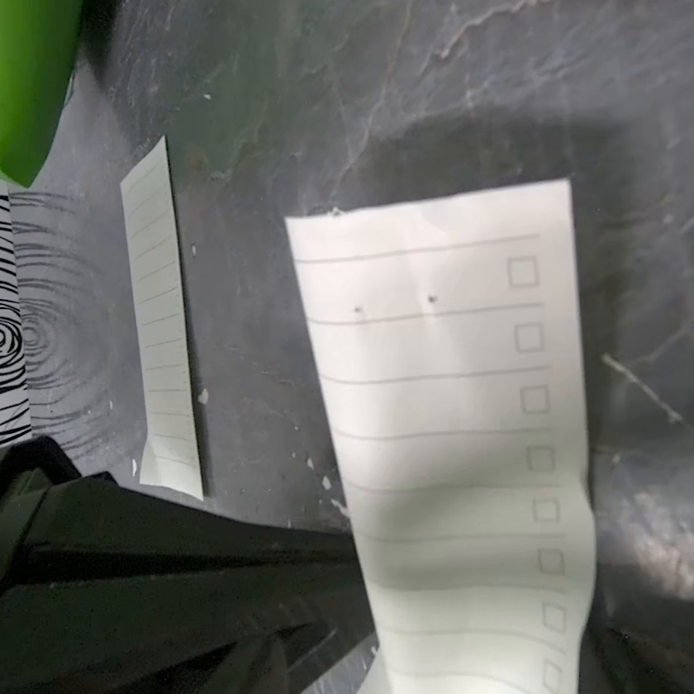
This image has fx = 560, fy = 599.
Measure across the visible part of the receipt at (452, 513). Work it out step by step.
Actual span ≈ 4.4 cm
Opposite edges: (350, 516), (590, 509)
Span in the image = √((590 − 350)² + (516 − 509)²) = 240 px
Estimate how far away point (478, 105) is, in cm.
10.6
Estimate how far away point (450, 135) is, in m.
0.11
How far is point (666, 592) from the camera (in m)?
0.09
